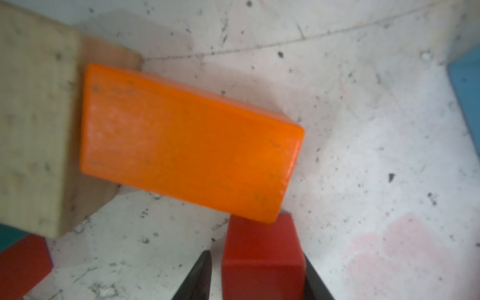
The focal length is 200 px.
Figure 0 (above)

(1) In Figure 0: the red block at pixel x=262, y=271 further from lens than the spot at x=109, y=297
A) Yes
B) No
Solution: B) No
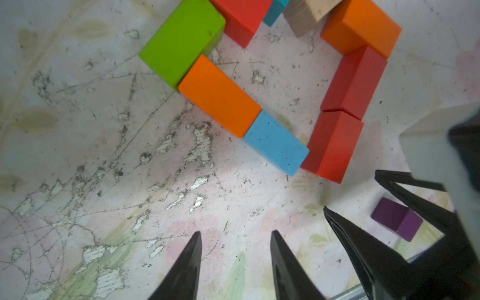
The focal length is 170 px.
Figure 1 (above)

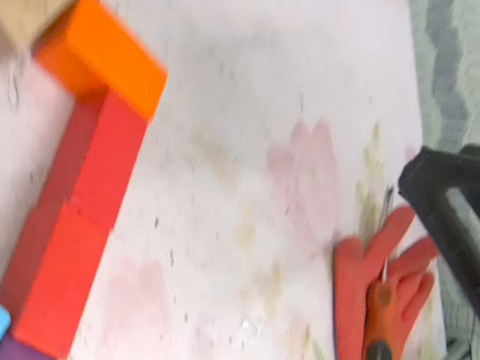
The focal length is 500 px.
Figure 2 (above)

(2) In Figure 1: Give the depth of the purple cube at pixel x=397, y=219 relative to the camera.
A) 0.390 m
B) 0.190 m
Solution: B) 0.190 m
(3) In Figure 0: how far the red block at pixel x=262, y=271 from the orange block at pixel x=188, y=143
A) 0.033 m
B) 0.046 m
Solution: B) 0.046 m
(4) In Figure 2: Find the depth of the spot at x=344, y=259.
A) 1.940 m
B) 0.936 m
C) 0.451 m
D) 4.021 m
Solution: C) 0.451 m
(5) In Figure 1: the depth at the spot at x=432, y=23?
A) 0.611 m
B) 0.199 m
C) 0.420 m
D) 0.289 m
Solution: B) 0.199 m
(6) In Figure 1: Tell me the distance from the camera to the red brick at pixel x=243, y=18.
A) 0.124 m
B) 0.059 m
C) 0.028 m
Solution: A) 0.124 m
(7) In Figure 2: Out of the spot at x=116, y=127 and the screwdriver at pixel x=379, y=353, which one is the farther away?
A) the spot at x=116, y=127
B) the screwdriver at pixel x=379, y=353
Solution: B) the screwdriver at pixel x=379, y=353
